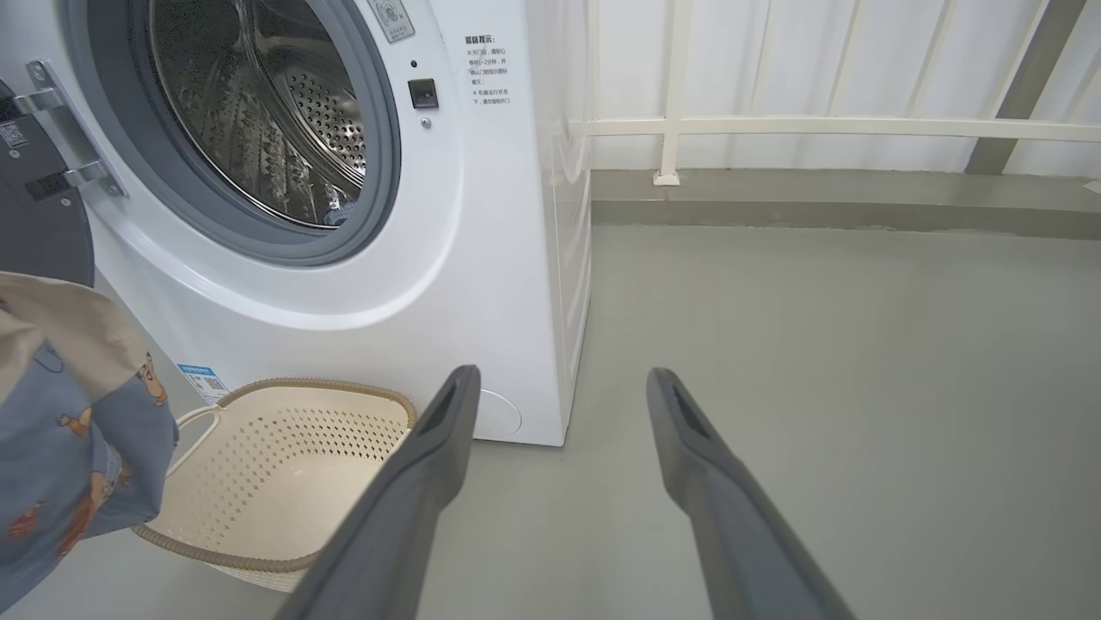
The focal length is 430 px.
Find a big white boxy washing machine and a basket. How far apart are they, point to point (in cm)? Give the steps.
Big white boxy washing machine: pixel (250, 156), depth ≈ 53.7 cm
Basket: pixel (265, 485), depth ≈ 55.8 cm
Difference in the image plane ≈ 43.2 cm
Depth difference = 55.8 − 53.7 = 2.1 cm
Straight-line distance = √(difference in the image plane² + depth difference²) = √(43.2² + 2.1²) = 43.3 cm
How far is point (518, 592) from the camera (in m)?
0.436
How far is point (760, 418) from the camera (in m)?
0.590
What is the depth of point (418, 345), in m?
0.476
